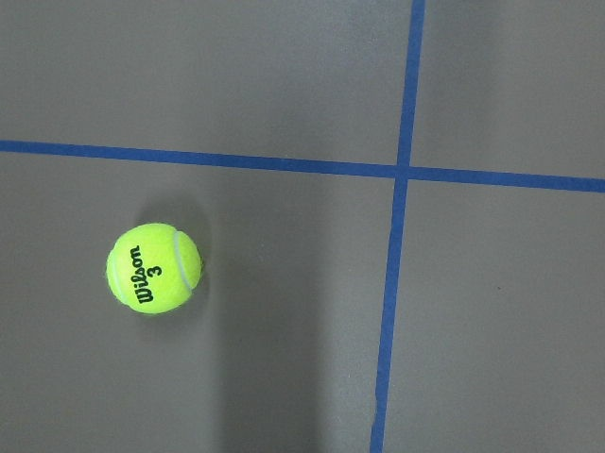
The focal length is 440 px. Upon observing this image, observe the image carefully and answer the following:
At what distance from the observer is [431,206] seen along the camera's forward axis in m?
0.343

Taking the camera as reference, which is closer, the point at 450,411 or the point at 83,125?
the point at 450,411

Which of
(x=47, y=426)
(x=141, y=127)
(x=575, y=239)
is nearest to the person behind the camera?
(x=575, y=239)

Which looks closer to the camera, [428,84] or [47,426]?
[428,84]

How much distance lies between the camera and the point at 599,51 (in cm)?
32.2

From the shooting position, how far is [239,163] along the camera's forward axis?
0.361 metres

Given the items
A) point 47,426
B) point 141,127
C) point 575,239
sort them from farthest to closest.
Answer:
point 47,426
point 141,127
point 575,239

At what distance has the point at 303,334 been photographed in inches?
14.20

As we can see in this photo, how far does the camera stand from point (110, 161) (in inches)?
14.76

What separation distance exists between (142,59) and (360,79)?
18.4cm

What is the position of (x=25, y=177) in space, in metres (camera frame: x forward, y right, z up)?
(0.385, -0.246, 0.042)

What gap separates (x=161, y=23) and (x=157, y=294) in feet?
0.740

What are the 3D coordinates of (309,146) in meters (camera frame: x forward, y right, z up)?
(0.353, 0.006, 0.063)

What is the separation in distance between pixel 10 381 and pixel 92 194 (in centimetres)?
19.0

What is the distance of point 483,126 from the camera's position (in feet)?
1.100

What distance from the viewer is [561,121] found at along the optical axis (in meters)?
0.328

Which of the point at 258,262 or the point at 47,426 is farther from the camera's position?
the point at 47,426

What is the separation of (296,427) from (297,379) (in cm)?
4.1

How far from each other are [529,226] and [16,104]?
1.452 feet

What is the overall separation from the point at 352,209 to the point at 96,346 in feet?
0.834

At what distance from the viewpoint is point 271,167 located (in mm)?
358

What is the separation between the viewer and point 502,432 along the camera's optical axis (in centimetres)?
34.4

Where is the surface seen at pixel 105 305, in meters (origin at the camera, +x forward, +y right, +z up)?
(0.382, -0.173, -0.071)
